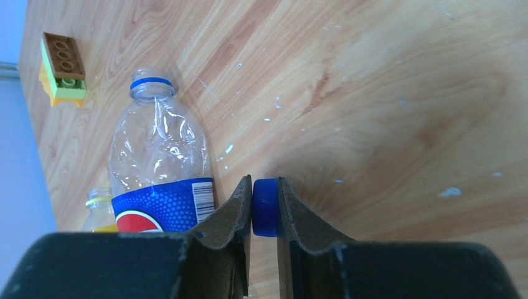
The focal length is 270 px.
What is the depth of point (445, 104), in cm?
10.2
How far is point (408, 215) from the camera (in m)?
0.11
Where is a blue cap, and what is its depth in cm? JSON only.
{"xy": [266, 209], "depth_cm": 12.8}
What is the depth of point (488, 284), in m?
0.03
